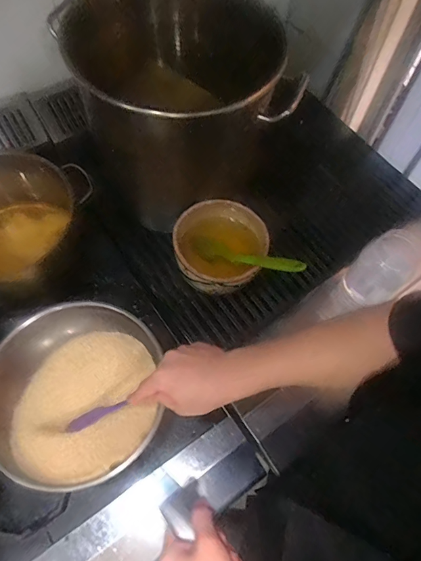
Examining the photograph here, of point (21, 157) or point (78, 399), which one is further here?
point (21, 157)

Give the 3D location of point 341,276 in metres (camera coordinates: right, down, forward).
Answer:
(0.248, -0.008, 0.742)

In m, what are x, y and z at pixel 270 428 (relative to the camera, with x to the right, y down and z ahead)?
(0.093, 0.229, 0.608)

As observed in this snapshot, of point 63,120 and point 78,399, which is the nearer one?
point 78,399

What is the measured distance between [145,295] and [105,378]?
17.2cm

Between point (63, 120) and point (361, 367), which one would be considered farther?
point (63, 120)

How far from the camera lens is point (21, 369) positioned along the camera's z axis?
1.932ft

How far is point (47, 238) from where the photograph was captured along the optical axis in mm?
740

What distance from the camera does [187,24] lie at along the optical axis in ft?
2.001

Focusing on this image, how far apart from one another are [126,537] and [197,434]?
0.166 metres

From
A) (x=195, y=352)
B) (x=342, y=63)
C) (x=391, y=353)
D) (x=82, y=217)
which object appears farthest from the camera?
(x=342, y=63)

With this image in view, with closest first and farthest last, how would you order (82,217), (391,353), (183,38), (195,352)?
(391,353) → (195,352) → (183,38) → (82,217)

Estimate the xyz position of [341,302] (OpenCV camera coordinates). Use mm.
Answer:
(250, 42, 749)

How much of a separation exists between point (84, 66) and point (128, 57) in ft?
0.242

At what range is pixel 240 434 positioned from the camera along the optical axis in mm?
613

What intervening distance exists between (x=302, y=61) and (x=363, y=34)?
233 mm

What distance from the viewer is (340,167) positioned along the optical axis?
0.808 metres

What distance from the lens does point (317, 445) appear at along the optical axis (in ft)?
1.920

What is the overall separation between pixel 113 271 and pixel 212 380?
0.344m

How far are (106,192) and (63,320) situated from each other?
0.798ft

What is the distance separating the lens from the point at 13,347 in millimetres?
592

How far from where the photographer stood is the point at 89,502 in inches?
22.39

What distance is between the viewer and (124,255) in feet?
2.355
